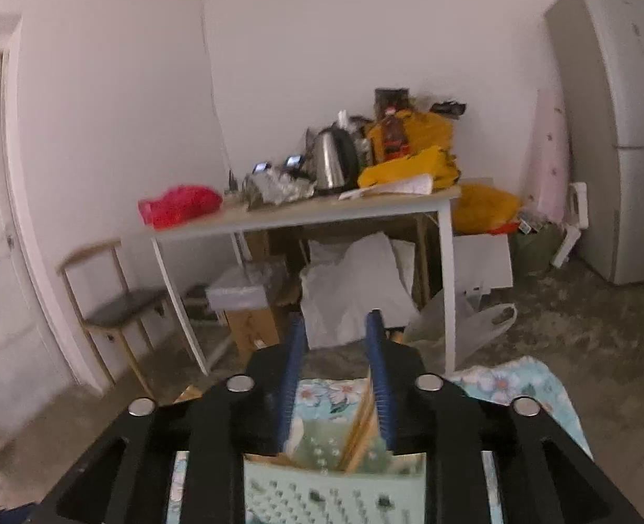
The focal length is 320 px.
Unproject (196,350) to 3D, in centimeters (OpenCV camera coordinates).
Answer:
(-58.4, 41.6, 137.8)

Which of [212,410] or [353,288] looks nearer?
[212,410]

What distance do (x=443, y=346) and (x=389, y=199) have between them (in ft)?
2.047

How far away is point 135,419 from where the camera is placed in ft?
0.195

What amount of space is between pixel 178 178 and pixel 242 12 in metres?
1.407

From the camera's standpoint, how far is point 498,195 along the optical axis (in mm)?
1699

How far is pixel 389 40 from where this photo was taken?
1.646m

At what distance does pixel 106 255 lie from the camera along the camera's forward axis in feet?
4.726

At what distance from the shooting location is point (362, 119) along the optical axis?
6.031ft

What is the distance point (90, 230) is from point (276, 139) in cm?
140.3

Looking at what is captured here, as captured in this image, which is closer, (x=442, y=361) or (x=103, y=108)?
(x=442, y=361)

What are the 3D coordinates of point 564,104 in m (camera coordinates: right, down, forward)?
(1.471, -0.937, 1.358)

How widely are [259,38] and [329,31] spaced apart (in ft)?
1.827

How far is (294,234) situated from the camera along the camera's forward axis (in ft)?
6.787

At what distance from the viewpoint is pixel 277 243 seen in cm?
188.7

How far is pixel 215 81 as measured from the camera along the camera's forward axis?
217.9 cm

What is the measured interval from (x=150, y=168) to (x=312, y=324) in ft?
4.524

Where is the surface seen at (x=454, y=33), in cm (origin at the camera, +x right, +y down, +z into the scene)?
(80.2, -139.6, 148.0)

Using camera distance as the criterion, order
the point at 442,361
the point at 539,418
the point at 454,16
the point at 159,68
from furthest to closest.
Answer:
1. the point at 159,68
2. the point at 454,16
3. the point at 442,361
4. the point at 539,418

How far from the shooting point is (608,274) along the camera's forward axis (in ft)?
3.949

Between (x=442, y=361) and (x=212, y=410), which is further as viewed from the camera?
(x=442, y=361)

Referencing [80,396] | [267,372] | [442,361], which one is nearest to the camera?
[267,372]

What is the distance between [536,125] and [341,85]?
128.0 centimetres
